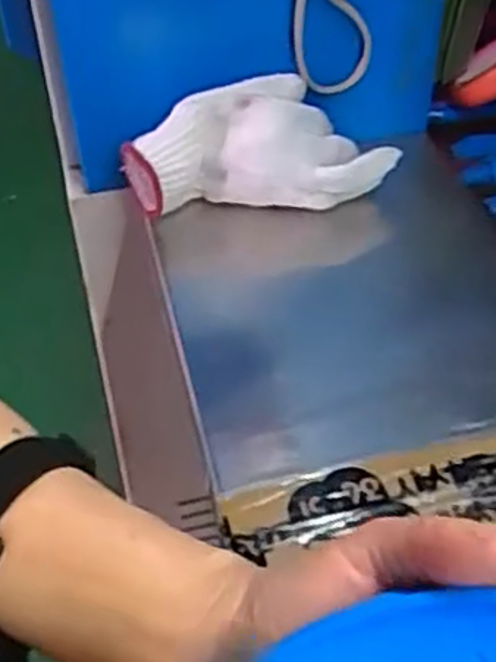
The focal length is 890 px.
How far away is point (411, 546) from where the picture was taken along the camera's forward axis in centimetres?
25.8

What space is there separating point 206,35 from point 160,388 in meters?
0.321

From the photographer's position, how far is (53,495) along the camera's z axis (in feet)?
1.091

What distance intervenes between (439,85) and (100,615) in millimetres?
583

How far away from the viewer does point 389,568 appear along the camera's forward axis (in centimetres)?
26.5

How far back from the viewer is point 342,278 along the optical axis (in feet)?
2.368

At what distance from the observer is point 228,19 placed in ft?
2.489

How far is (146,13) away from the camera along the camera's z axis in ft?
2.596

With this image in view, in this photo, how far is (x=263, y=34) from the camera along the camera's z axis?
2.491 feet

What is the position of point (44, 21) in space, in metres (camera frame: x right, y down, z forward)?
(-0.150, -0.229, 0.627)

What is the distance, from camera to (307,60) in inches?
25.26

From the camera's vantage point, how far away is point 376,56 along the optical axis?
0.754 meters

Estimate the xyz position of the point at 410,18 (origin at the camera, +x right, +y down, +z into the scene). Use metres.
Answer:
(0.136, -0.262, 0.721)

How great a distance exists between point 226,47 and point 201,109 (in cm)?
22.0

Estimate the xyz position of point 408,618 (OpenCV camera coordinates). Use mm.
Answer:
(42, 74, 252)

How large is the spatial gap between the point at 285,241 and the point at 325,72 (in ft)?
0.427

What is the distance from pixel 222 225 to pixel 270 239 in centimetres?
3.8
